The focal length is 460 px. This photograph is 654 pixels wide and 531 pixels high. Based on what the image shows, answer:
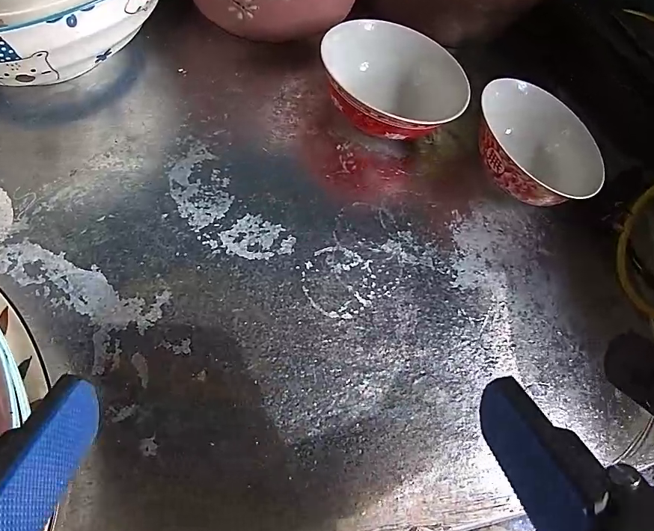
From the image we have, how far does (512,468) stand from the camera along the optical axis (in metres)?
0.09

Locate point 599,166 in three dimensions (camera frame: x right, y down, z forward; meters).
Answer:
(0.209, -0.073, 0.301)

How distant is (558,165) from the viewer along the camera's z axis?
33.0 cm

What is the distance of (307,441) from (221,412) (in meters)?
0.04

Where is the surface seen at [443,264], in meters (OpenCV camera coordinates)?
(0.074, 0.000, 0.286)

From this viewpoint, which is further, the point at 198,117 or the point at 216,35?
the point at 216,35

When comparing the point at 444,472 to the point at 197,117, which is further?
the point at 197,117

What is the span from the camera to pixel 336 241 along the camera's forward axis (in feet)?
0.90

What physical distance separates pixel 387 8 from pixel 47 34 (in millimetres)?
297

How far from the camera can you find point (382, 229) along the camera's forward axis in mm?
287

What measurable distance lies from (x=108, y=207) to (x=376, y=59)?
8.62 inches

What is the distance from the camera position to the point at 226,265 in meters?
0.25

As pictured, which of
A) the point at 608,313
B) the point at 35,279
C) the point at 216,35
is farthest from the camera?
the point at 216,35

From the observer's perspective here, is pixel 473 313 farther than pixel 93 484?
Yes

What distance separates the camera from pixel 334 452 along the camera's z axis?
221mm

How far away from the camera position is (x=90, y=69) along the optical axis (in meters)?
0.29

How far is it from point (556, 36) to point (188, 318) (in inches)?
16.97

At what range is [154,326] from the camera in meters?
0.23

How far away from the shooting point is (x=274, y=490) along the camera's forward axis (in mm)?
205

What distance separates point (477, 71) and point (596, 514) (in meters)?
0.42

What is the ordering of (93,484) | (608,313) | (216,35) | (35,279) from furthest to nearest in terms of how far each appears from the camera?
1. (216,35)
2. (608,313)
3. (35,279)
4. (93,484)

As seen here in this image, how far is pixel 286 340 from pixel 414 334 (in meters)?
0.07

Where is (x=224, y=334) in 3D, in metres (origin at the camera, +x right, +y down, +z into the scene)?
(-0.053, 0.036, 0.234)
